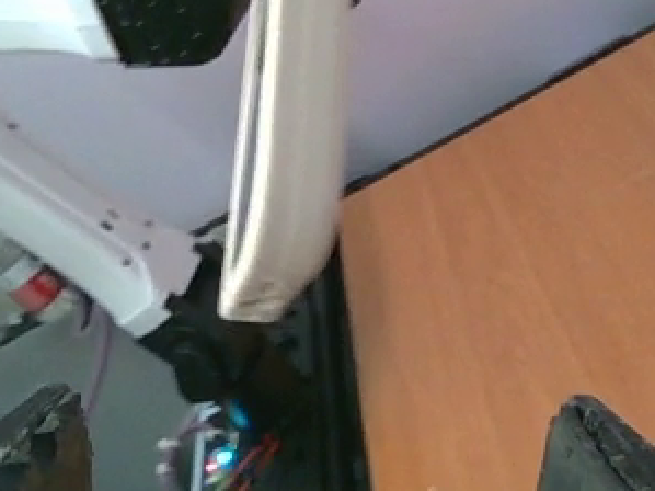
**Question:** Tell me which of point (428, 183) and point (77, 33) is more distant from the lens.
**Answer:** Point (428, 183)

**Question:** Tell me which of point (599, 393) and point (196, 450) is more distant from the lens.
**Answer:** Point (196, 450)

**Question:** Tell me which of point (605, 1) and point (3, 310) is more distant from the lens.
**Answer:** Point (3, 310)

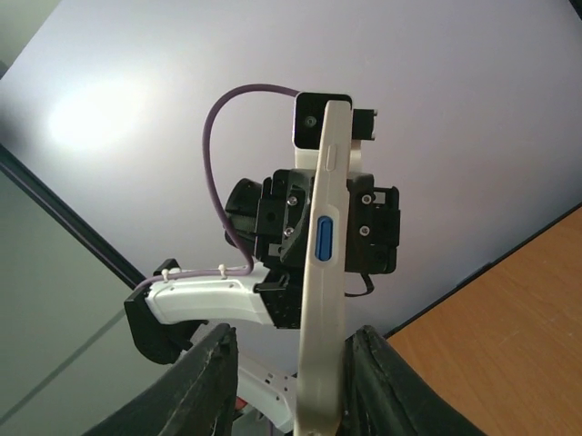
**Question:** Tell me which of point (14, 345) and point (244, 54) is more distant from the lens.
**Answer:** Point (14, 345)

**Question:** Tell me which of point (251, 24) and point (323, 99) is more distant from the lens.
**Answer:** Point (251, 24)

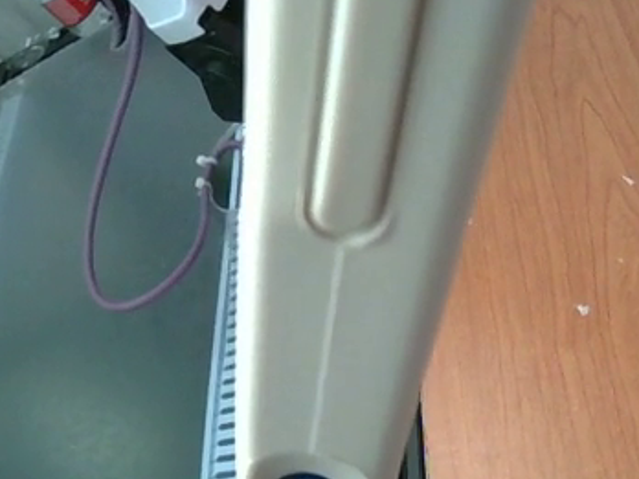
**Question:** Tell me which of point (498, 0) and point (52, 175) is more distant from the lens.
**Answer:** Point (52, 175)

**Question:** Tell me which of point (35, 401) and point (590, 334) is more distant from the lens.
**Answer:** Point (35, 401)

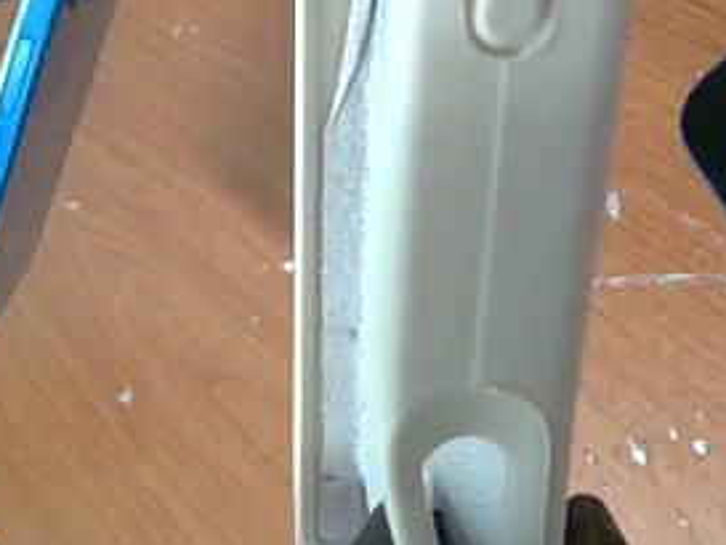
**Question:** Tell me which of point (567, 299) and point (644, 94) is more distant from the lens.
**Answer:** Point (644, 94)

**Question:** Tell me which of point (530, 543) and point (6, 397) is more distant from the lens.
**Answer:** Point (6, 397)

